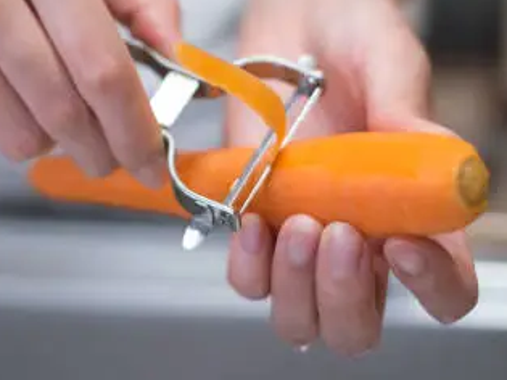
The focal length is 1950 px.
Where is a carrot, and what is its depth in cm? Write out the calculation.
Pixel: (313, 182)
Opposite edges: (29, 179), (486, 182)
Size in the image = sqrt((486 - 29)^2 + (182 - 179)^2) = 457 px
Actual size ≈ 17.0 cm
Distance = focal length * actual size / size in the image = 1950 * 17.0 / 457 = 72.5 cm
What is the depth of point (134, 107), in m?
0.724
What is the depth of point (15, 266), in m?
0.932
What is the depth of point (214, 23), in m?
1.045
